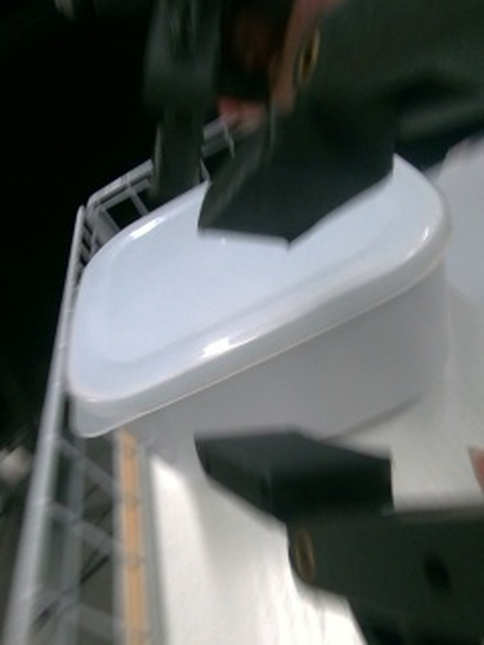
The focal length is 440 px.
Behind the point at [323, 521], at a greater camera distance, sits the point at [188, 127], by 14.9 centimeters.
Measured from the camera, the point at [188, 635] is 30.9 centimeters away.
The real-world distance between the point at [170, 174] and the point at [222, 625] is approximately 30.9 centimeters.
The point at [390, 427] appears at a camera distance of 35.5 centimeters.
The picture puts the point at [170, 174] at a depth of 22.5 centimeters.
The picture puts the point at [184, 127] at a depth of 21.7 centimeters.
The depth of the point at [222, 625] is 30.4 centimeters.
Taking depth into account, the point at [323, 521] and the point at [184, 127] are 19.8 centimeters apart.
